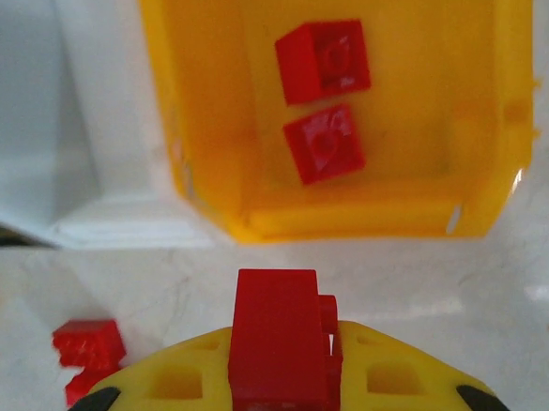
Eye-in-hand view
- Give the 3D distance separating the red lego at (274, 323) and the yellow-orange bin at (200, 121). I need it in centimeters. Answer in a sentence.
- The segment joining the red lego at (274, 323) and the yellow-orange bin at (200, 121) has a length of 9.7 centimeters.
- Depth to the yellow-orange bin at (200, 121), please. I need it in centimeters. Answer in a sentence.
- In camera coordinates, the yellow-orange bin at (200, 121) has a depth of 14.9 centimeters.
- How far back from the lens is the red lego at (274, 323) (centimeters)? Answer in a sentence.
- The distance between the lens and the red lego at (274, 323) is 7.8 centimeters.
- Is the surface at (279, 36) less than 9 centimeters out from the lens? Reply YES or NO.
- NO
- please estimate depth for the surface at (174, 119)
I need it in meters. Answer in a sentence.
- From the viewpoint of this photo, the surface at (174, 119) is 0.137 meters away.
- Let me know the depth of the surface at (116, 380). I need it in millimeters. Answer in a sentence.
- The depth of the surface at (116, 380) is 65 millimeters.
